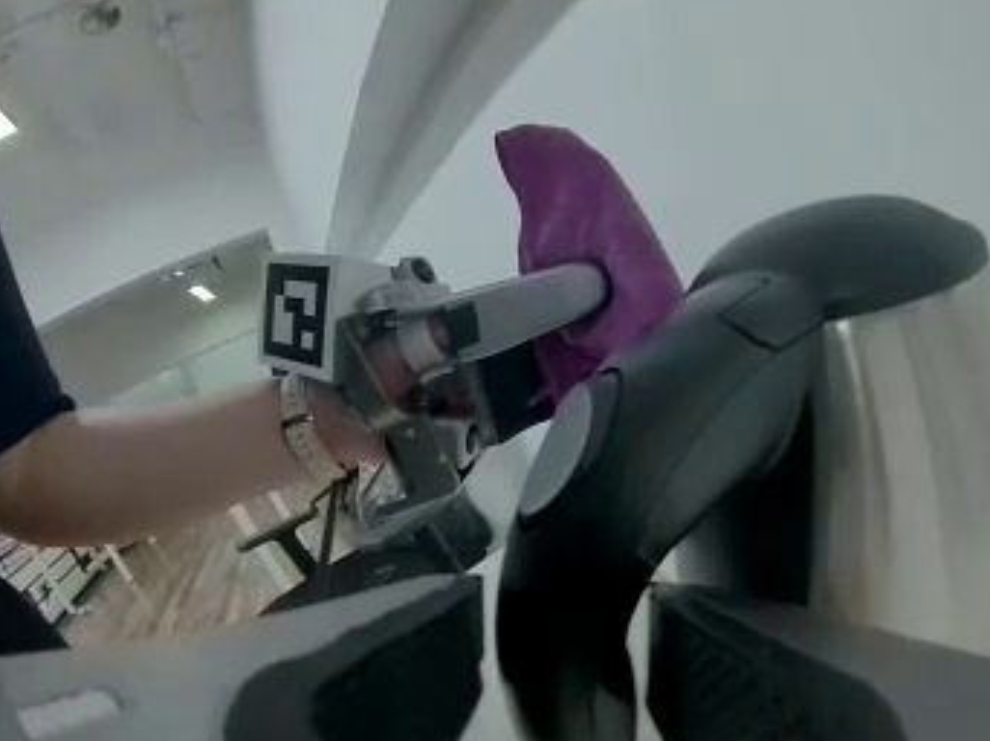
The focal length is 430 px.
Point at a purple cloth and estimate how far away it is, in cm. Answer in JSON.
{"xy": [580, 209], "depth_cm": 19.8}
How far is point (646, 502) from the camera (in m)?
0.08
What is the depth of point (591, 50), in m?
0.48
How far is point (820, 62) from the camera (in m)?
0.30
